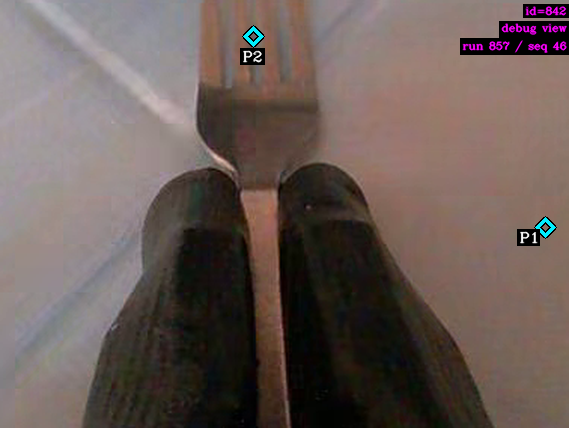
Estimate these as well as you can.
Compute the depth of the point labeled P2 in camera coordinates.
130 mm
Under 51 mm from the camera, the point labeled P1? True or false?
false
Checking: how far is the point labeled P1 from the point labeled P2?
68 mm
